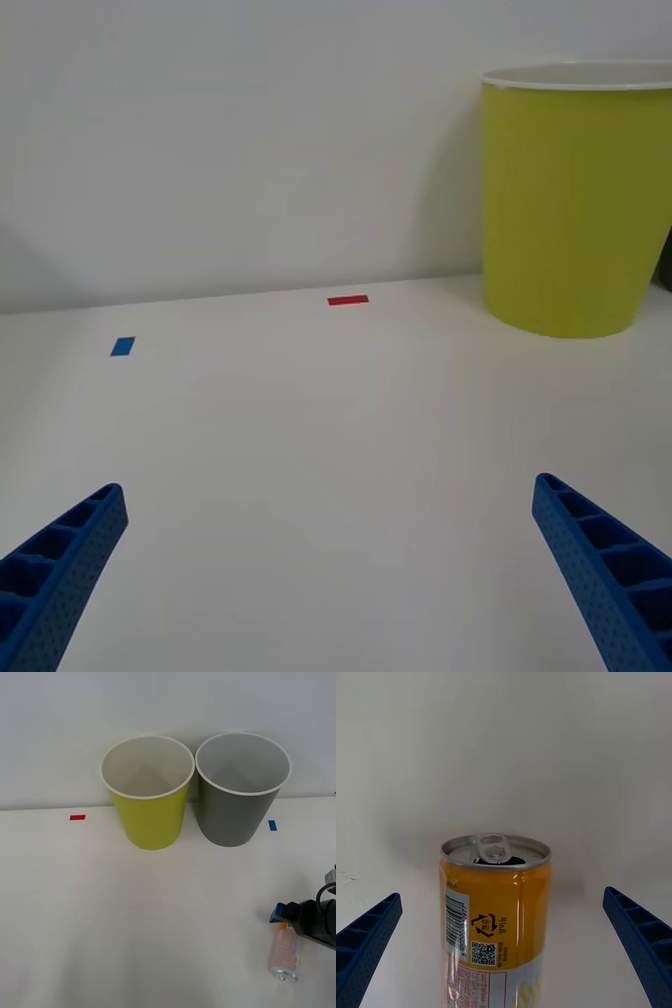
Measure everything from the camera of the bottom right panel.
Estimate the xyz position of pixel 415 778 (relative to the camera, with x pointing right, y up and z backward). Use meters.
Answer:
(-0.052, 0.036, -0.159)

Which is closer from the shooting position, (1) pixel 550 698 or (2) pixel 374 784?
(1) pixel 550 698

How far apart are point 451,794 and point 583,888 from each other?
91 mm

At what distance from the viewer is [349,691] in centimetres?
15.4

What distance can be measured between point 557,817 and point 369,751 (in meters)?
0.118

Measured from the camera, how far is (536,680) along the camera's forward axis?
13.3cm

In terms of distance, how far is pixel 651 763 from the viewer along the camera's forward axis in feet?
0.436

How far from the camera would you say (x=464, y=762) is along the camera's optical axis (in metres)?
0.151

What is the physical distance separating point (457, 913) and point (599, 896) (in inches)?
3.22

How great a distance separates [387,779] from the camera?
16.2 centimetres

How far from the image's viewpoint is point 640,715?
128 mm

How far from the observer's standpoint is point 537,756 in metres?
0.143

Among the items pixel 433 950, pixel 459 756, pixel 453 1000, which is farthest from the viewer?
pixel 433 950

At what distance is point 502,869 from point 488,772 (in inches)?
2.55

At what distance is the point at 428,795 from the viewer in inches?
6.28

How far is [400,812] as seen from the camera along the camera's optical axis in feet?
0.544

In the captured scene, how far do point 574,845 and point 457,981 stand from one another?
0.087 metres

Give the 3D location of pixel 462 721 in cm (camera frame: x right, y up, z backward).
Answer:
(-2.3, 6.5, -14.5)

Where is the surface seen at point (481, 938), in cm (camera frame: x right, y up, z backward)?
(-0.9, -4.0, -11.5)

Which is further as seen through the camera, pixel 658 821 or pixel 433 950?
pixel 433 950

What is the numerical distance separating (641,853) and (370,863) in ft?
0.533

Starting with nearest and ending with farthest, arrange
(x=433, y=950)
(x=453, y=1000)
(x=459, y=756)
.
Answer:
(x=453, y=1000) → (x=459, y=756) → (x=433, y=950)
